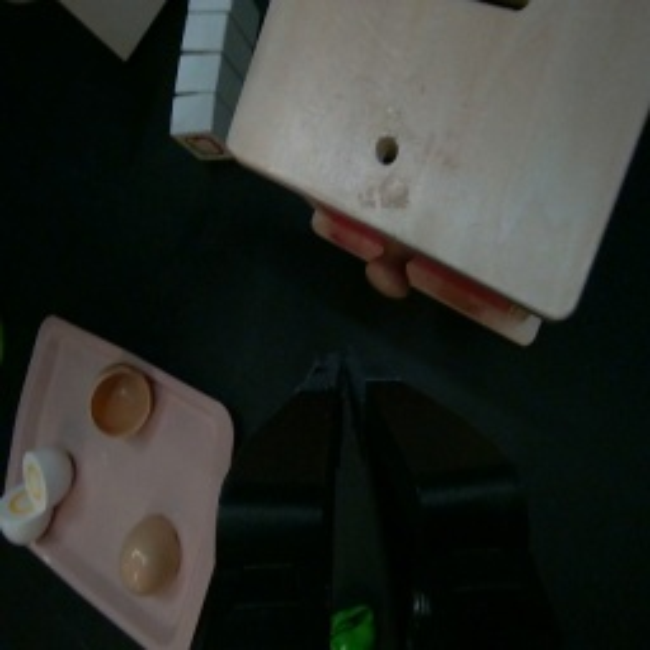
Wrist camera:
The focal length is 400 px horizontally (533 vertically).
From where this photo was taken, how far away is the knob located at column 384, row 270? about 20.1 centimeters
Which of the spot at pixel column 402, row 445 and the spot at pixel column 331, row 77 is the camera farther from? the spot at pixel column 331, row 77
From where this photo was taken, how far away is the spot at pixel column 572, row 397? about 20.0 centimeters
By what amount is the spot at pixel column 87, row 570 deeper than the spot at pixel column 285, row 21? about 13.1 centimeters
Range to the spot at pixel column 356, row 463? about 24.1 centimeters
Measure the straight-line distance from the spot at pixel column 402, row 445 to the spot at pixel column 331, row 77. about 12.7 centimeters
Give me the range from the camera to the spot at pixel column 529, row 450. about 20.5 centimeters
